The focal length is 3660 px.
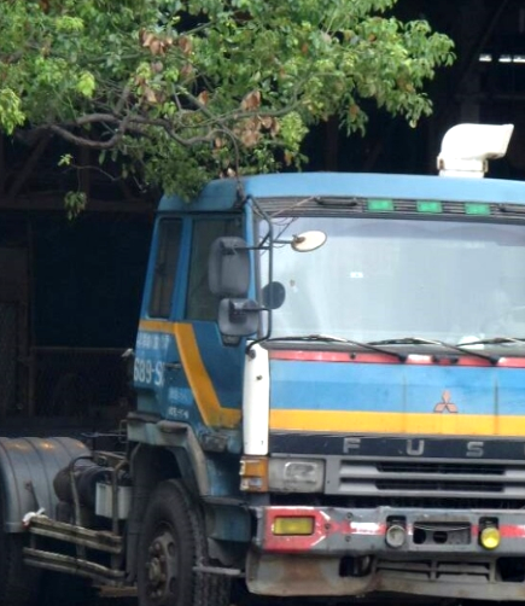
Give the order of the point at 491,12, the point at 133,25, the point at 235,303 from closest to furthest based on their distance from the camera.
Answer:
the point at 235,303 → the point at 133,25 → the point at 491,12

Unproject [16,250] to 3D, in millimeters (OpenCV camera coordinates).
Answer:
(-3303, -704, 49188)

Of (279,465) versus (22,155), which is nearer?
(279,465)

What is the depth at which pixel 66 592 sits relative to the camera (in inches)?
993

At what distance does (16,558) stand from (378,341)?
567 cm

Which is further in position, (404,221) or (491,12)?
(491,12)

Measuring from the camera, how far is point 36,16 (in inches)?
847

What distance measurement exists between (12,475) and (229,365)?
494 cm

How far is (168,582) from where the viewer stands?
20.9m

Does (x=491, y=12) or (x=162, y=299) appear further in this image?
(x=491, y=12)

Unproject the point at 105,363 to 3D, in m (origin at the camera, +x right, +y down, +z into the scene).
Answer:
(-2.09, 0.81, 48.73)

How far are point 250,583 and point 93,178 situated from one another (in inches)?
1046

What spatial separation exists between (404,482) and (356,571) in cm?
57

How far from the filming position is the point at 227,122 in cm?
2324

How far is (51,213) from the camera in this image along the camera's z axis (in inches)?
1921

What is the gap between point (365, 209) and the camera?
66.7 ft

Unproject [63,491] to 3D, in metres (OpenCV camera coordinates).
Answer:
(-1.31, 1.25, 24.19)

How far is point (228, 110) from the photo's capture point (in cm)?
2387

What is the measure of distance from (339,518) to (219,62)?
16.7 ft

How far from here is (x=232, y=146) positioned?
78.0 ft

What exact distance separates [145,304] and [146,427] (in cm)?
106

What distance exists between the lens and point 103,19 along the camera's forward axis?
73.3ft

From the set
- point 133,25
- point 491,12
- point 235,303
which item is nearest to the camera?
point 235,303
